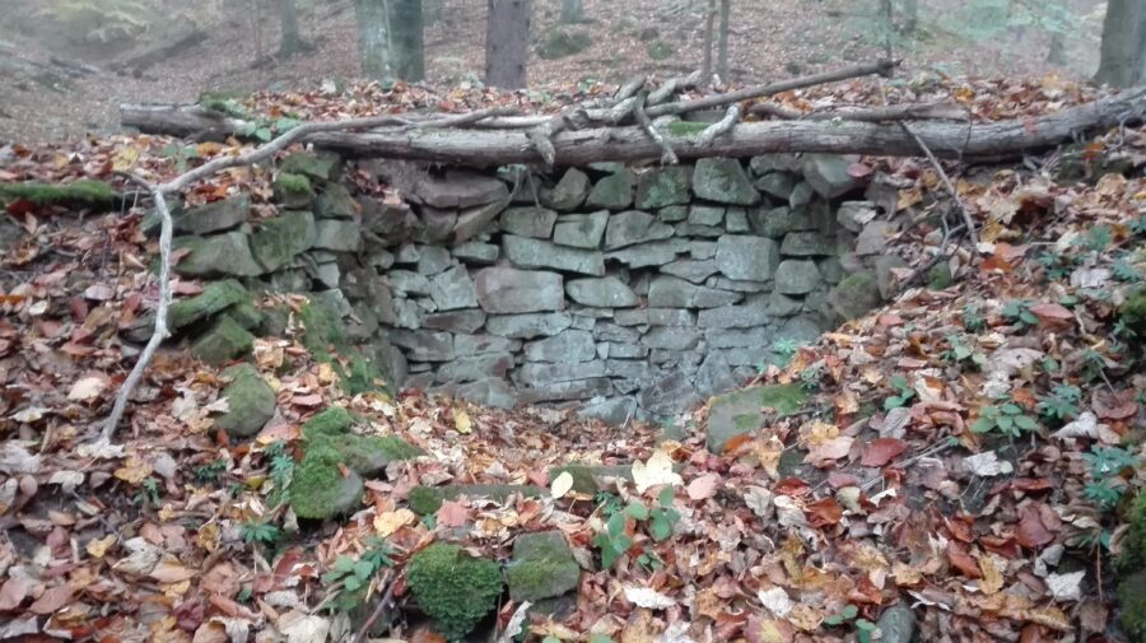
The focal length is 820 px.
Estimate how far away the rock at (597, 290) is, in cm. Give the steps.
Opposite edges: (565, 292), (634, 292)
Actual span: about 29.2 cm
Span in pixels = 634 - 565 = 69 px
Distance from the camera = focal length * actual span / span in pixels = 820 * 29.2 / 69 = 347.0 cm
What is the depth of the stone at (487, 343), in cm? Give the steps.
Opposite edges: (453, 345), (521, 344)
Actual span: about 29.0 cm
Span in pixels = sqrt((521 - 453)^2 + (345 - 344)^2) = 68 px
Distance from the camera = focal length * actual span / span in pixels = 820 * 29.0 / 68 = 349.7 cm
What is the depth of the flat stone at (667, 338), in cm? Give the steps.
Opposite edges: (642, 338), (700, 338)
Actual span: about 27.9 cm
Span in pixels = 700 - 642 = 58 px
Distance from the camera = focal length * actual span / span in pixels = 820 * 27.9 / 58 = 394.4 cm
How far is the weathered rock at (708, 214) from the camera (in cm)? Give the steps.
Opposite edges: (688, 213), (723, 217)
Actual span: about 17.5 cm
Span in pixels = sqrt((723 - 688)^2 + (217 - 213)^2) = 35 px
Distance from the camera = focal length * actual span / span in pixels = 820 * 17.5 / 35 = 410.0 cm
